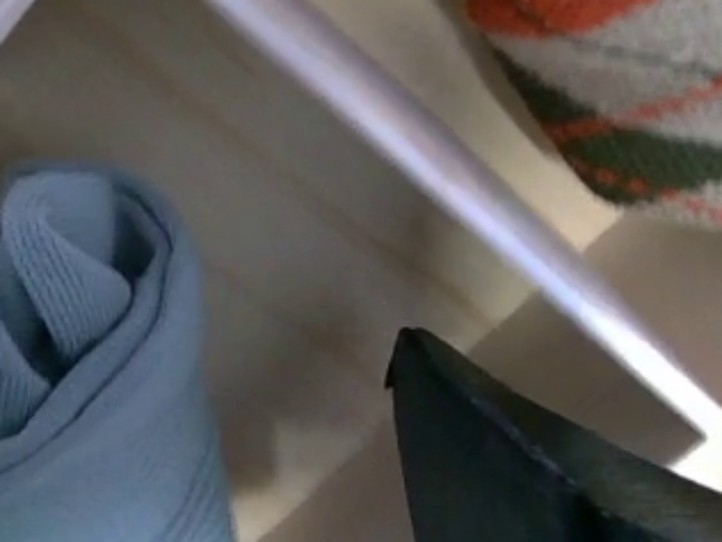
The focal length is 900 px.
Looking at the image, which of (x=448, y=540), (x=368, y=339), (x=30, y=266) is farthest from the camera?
(x=368, y=339)

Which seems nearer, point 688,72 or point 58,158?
point 688,72

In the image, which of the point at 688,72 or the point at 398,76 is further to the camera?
the point at 398,76

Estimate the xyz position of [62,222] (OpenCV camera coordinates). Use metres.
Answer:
(-0.034, -0.006, 0.100)

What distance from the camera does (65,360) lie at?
0.099 metres

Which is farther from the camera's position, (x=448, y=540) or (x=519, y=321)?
(x=519, y=321)

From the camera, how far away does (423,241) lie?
15.9cm

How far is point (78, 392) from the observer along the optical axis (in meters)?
0.097

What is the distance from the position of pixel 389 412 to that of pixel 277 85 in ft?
0.236

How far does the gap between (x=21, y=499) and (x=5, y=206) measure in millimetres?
33

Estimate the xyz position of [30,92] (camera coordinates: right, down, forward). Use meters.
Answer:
(-0.049, -0.027, 0.128)

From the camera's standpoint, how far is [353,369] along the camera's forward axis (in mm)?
170

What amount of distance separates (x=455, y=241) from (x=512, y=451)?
0.223 feet

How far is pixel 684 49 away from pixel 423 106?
2.01 inches

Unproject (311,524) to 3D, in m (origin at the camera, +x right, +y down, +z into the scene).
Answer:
(-0.010, 0.050, 0.180)

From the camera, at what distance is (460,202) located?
0.331 feet

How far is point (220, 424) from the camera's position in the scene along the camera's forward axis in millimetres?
170

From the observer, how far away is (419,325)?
16.8 cm

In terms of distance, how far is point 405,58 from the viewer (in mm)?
140

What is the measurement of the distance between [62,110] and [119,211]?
1.31 inches

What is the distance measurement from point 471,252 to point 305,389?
0.132ft

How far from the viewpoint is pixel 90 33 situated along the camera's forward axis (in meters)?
0.126

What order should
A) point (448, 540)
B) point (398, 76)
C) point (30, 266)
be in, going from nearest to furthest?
point (30, 266)
point (448, 540)
point (398, 76)
